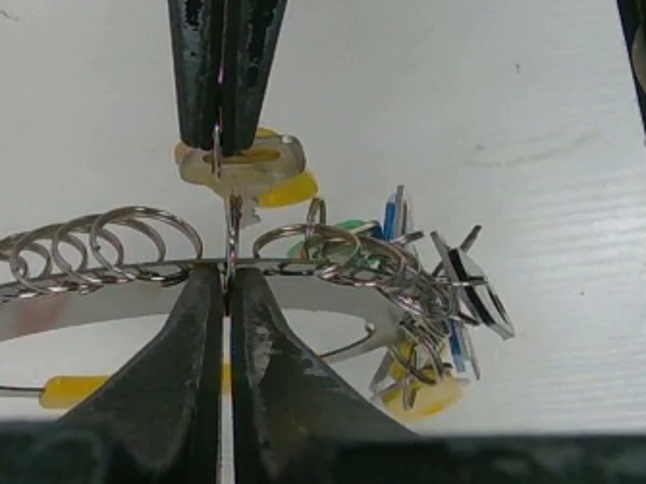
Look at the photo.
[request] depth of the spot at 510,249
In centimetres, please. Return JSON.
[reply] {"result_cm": 31.7}
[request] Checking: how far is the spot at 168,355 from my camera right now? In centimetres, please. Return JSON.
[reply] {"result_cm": 9.8}
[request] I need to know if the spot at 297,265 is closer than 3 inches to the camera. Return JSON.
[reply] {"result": false}
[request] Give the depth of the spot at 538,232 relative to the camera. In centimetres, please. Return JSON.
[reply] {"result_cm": 31.6}
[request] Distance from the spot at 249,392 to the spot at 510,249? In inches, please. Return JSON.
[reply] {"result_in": 9.6}
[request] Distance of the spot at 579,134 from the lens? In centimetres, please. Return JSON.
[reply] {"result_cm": 32.1}
